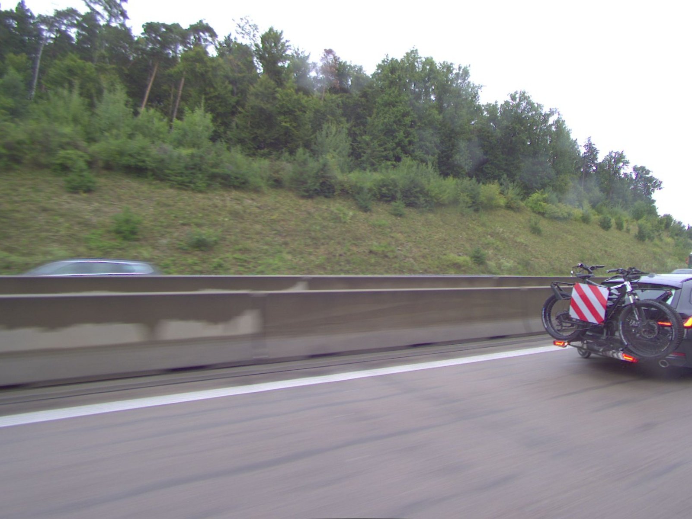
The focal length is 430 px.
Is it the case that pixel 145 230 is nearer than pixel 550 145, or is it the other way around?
pixel 550 145

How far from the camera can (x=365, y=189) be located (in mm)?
42640

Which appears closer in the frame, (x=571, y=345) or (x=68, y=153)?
(x=571, y=345)

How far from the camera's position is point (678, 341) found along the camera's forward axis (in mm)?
4859

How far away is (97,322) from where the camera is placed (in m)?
5.47

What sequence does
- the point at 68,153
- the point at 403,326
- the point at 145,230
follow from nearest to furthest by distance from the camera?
the point at 403,326
the point at 145,230
the point at 68,153

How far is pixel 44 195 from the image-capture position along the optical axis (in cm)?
2838

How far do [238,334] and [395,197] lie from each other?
39.8m

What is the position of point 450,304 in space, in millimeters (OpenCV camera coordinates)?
(1284, 537, 5216)

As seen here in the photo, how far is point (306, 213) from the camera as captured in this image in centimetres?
3756

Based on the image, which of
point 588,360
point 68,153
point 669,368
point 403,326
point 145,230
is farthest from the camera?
point 68,153

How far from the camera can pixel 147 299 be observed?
5770mm

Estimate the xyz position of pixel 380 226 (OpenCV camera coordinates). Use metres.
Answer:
(3.26, -2.98, 40.07)

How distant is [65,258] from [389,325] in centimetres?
2405

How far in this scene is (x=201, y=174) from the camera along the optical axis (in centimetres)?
3563

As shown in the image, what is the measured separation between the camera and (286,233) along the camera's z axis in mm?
34001

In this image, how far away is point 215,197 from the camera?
115ft

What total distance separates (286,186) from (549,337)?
37.9 meters

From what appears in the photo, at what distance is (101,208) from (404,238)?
2460cm

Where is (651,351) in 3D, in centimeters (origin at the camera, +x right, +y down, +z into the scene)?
(331, 96, 448)

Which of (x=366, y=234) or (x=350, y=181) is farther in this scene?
(x=350, y=181)

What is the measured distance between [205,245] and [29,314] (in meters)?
25.1

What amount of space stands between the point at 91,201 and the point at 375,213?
2371 cm
